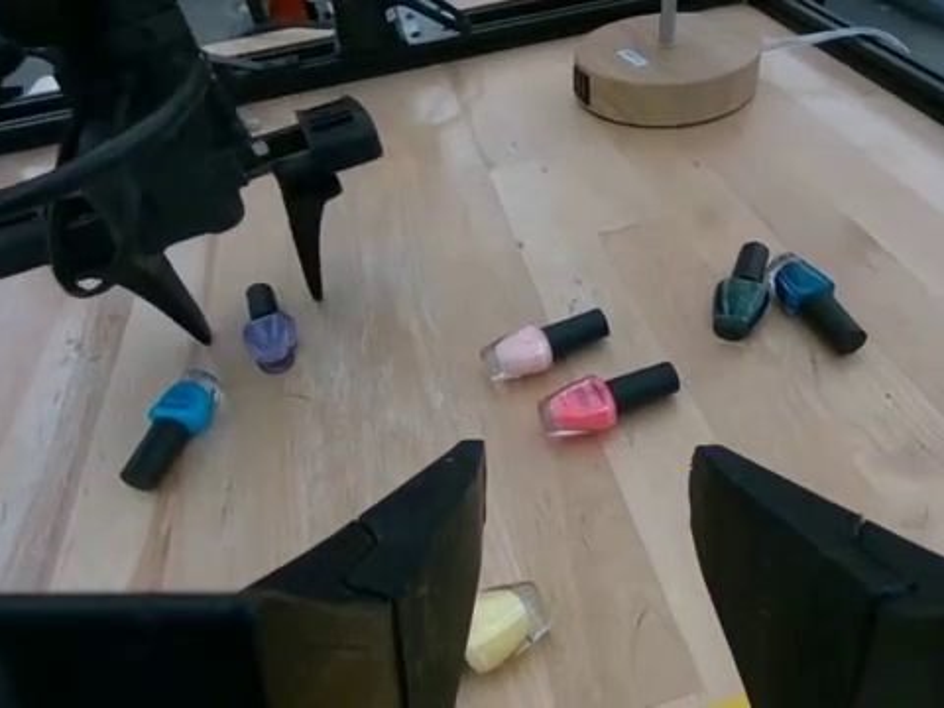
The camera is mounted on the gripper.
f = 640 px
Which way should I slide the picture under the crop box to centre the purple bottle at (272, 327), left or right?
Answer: right
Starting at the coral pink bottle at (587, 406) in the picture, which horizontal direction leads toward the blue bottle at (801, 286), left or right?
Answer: right
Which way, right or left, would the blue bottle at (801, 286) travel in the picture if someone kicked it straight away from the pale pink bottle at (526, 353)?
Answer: right
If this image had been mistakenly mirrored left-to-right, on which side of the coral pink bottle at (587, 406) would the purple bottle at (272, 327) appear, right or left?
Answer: right
